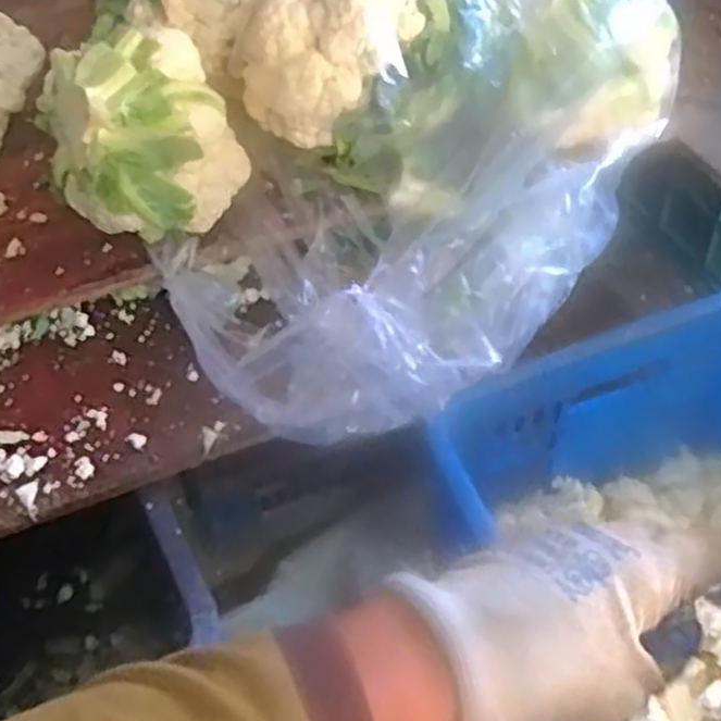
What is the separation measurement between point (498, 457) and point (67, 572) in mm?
442

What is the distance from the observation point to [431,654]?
12.49 inches

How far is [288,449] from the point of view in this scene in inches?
32.75

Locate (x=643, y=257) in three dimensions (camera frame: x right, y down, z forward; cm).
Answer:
(35.0, -13.0, 104.4)

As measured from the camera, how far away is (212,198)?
2.066 ft

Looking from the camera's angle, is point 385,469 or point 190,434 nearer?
point 190,434

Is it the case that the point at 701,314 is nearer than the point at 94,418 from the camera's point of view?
No

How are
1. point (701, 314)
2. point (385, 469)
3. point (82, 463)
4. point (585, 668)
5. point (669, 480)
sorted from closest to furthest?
point (585, 668) < point (82, 463) < point (701, 314) < point (669, 480) < point (385, 469)

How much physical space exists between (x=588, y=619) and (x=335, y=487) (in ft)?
1.76

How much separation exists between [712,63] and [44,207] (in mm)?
692

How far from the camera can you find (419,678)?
0.31m

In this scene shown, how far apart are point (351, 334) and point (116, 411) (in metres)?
0.18

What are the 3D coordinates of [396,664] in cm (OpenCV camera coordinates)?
(1.2, 10.7, 31.5)

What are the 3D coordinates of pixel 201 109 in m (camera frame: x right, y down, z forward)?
(-0.116, -0.184, 0.593)

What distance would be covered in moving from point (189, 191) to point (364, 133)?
0.508 ft

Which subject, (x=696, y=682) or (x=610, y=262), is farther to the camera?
(x=610, y=262)

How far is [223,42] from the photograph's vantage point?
69.4cm

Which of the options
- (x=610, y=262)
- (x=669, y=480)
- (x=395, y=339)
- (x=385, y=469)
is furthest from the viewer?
(x=610, y=262)

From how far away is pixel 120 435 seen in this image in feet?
1.92

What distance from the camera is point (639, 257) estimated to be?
1.04 m

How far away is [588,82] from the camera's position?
596 mm

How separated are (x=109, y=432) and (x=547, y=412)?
329 millimetres

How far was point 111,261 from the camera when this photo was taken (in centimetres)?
66.7
